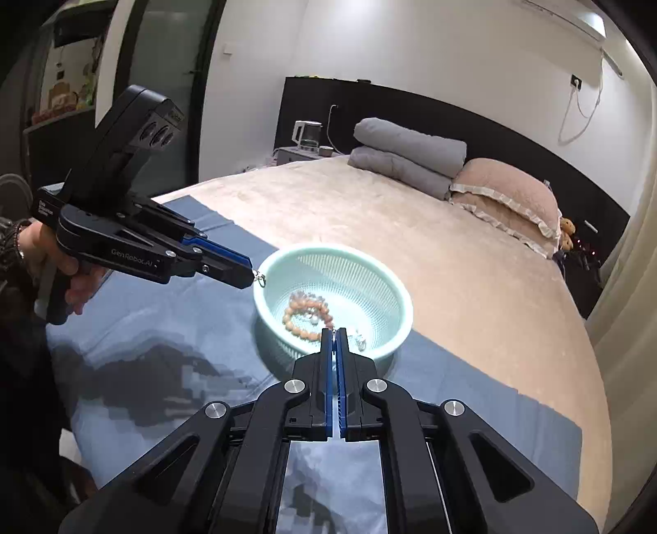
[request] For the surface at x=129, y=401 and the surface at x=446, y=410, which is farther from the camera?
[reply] The surface at x=129, y=401.
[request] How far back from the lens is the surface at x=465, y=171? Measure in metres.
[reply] Approximately 1.124 meters.
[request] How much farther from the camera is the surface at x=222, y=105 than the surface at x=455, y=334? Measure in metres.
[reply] Approximately 1.083 meters.
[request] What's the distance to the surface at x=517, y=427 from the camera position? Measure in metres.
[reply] Approximately 0.244 meters.
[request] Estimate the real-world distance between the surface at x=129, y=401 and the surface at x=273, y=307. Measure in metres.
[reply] Approximately 0.235 meters.
